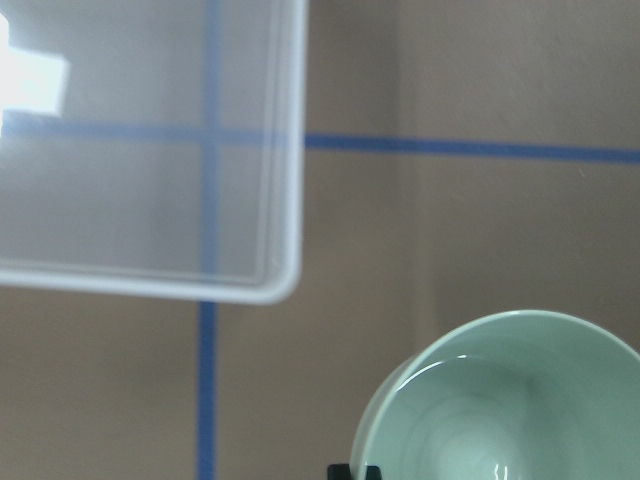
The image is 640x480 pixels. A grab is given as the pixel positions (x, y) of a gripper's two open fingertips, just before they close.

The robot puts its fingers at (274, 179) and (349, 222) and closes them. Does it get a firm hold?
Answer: No

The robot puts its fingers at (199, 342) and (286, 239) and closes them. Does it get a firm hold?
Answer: Yes

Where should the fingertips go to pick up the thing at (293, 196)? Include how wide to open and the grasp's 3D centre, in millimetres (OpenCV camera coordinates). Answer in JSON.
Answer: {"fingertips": [[200, 317], [312, 206]], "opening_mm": 76, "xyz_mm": [-30, 8, 224]}

